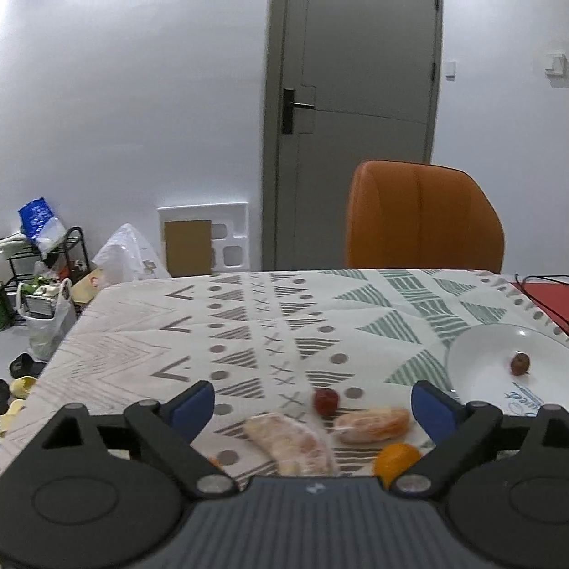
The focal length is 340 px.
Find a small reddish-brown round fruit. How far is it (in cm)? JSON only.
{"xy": [324, 398], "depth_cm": 28.8}
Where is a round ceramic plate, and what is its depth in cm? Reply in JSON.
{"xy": [562, 377], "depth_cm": 31.5}
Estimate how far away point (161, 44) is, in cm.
111.4
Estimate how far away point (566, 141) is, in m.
0.776
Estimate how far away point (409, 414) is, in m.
0.282
